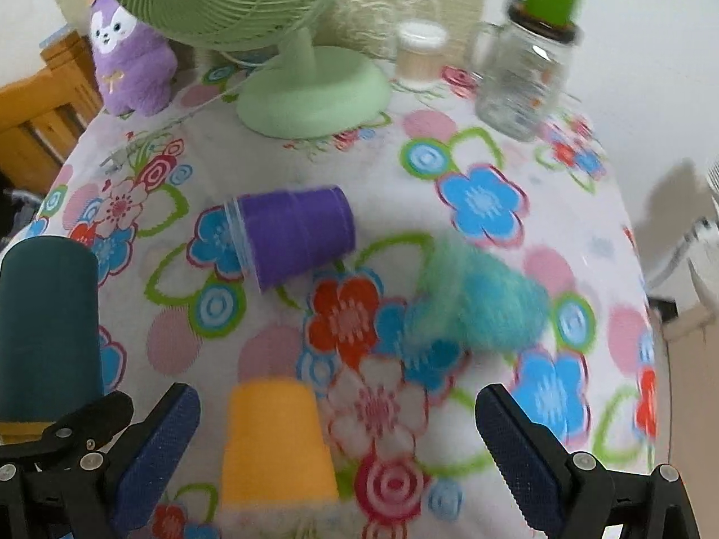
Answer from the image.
If this scene were split into depth-ordered layers for compositing, would the layer for the blurred light blue cup at (x=481, y=305) sit below the layer for the purple plush toy?
no
If the two objects switched spots, which would shift right in the camera's view, the purple plush toy or the purple cup at (x=295, y=235)?
the purple plush toy
If the orange cup at (x=275, y=446) and the purple plush toy swapped places, would the orange cup at (x=275, y=446) end up farther left in the picture?
yes
Suppose the camera were aimed squarely at the blurred light blue cup at (x=481, y=305). Which way, left or right, should it pan to center the green desk fan?
left
Going left to right through the image, is the green desk fan the first of the blurred light blue cup at (x=481, y=305) and the green desk fan you would count?
yes
